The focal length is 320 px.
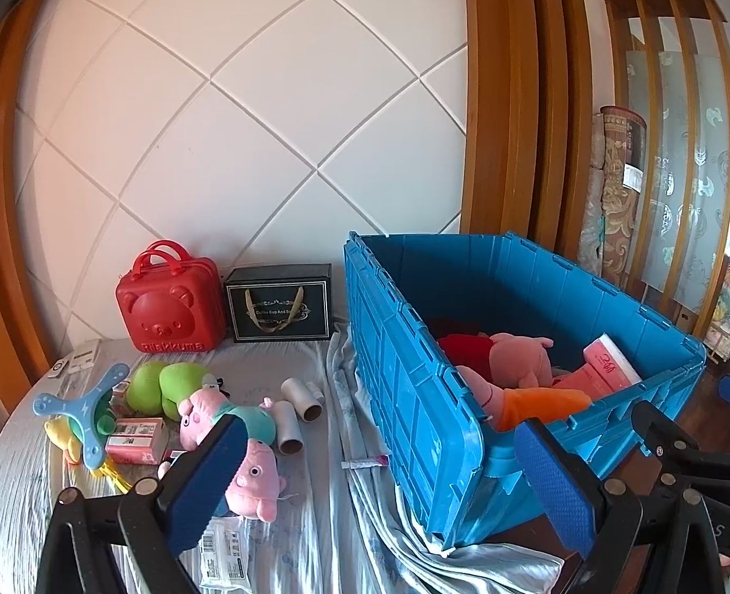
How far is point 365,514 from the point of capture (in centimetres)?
37.9

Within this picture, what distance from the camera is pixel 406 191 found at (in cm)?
92.4

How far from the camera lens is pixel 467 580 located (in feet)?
0.884

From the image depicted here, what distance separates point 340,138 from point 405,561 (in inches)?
36.71

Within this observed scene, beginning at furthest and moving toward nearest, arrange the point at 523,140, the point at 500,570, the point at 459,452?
1. the point at 523,140
2. the point at 500,570
3. the point at 459,452

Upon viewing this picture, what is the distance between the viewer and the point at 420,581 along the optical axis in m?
0.281

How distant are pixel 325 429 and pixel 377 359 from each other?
0.225 metres

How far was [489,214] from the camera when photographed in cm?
89.9

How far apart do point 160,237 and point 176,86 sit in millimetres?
437

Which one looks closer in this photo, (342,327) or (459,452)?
(459,452)

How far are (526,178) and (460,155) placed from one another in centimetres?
21.8

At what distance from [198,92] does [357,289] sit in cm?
70.7

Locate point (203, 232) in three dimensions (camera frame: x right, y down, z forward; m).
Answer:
(-0.453, -0.188, 0.813)

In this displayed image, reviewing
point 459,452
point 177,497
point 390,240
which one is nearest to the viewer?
point 177,497

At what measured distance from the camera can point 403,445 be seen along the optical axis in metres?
0.313

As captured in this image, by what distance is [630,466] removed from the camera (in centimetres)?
40.4

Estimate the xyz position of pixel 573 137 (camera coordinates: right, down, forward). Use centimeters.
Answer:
(68.4, -55.7, 82.1)

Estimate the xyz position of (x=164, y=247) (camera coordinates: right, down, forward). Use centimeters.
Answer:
(-54.1, -14.4, 74.4)

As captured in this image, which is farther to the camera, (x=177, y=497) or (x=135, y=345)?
(x=135, y=345)

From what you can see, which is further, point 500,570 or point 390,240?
point 390,240

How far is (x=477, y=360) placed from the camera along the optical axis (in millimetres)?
434

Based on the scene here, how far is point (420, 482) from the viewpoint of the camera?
0.871 feet

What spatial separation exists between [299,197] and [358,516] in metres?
0.770
